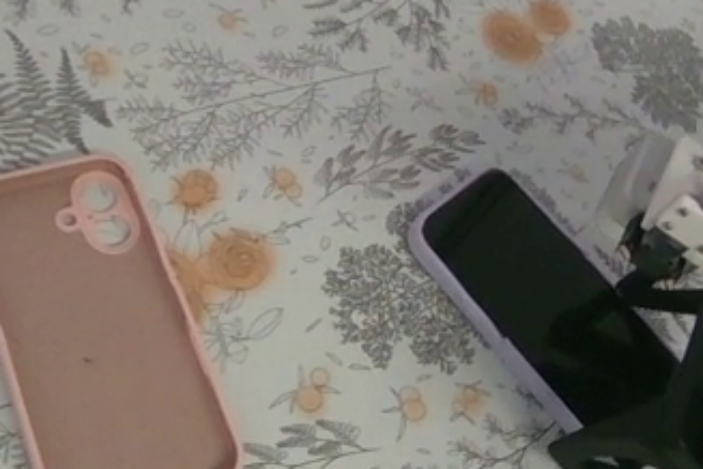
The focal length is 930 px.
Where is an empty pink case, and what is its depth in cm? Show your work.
Pixel: (97, 343)
Edge pixels: (4, 372), (191, 315)
Apparent size = sqrt((191 - 4)**2 + (372 - 315)**2) = 195 px
Real size ~ 7.7 cm
Depth = focal length * real size / apparent size = 930 * 7.7 / 195 = 36.7 cm
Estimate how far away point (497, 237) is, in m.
0.455
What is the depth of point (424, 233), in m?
0.443
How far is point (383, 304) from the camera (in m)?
0.427
